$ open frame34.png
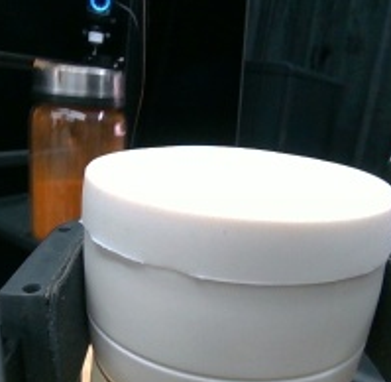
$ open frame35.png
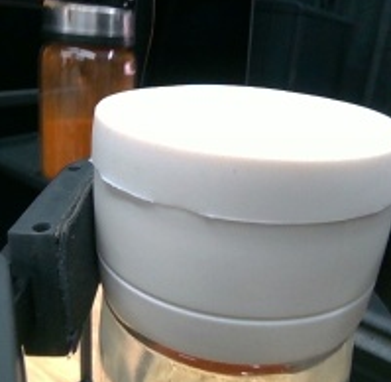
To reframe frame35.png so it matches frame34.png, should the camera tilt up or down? up
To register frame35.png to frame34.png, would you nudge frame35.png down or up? down
